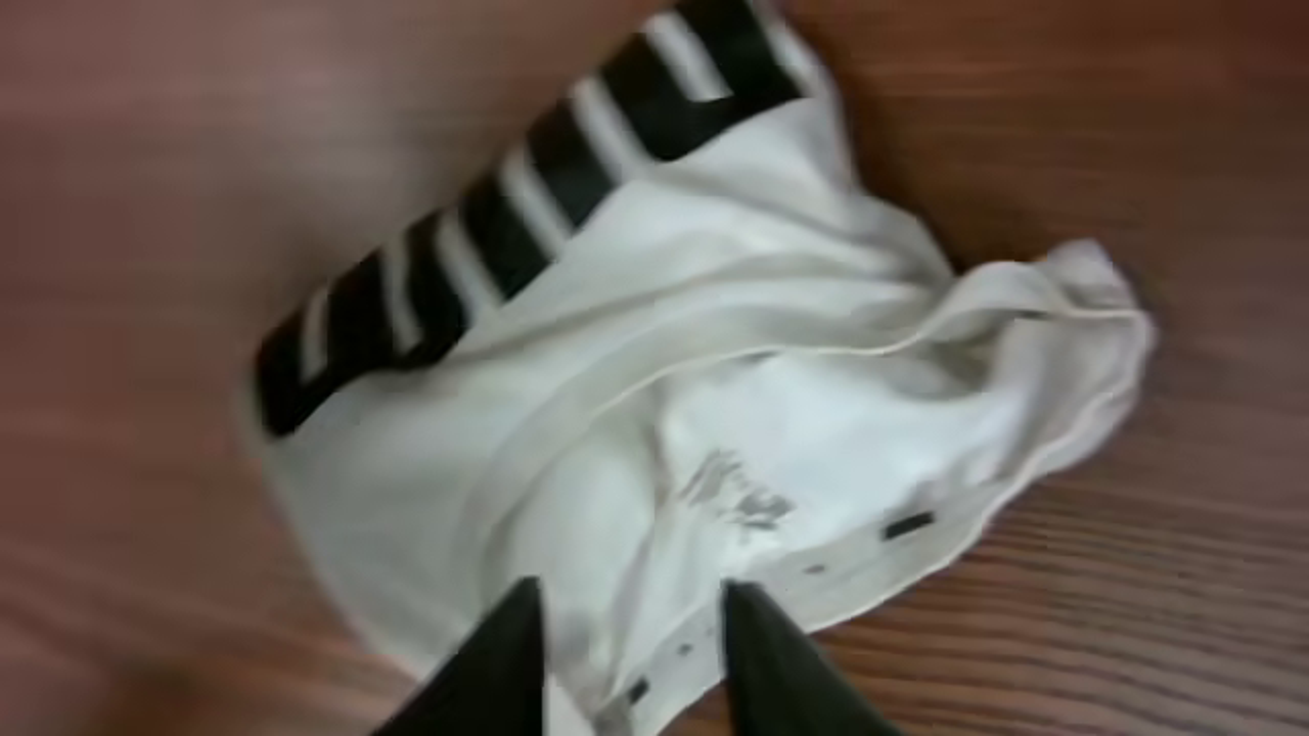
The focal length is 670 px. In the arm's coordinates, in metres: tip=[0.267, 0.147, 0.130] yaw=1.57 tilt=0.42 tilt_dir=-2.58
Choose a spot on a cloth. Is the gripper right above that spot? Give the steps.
Cloth: pixel (661, 381)
Where the gripper would land: (727, 466)
Error right in the picture ≈ -0.018 m
Error up in the picture ≈ 0.023 m
Picture right, in the arm's axes = (cos(yaw), sin(yaw)) = (cos(1.57), sin(1.57)) = (0.001, 1.000)
Picture up, in the arm's axes = (-sin(yaw), cos(yaw)) = (-1.000, 0.001)
Move = error right × picture right + error up × picture up = -0.018 × (0.001, 1.000) + 0.023 × (-1.000, 0.001) = (-0.023, -0.018) m
Target = tip + move = (0.267, 0.147) + (-0.023, -0.018) = (0.244, 0.129) m
Length of the move = √((-0.023)² + (-0.018)²) = 0.029 m
Lined up (within 0.02 m)? 0.029 ≥ 0.02, so no
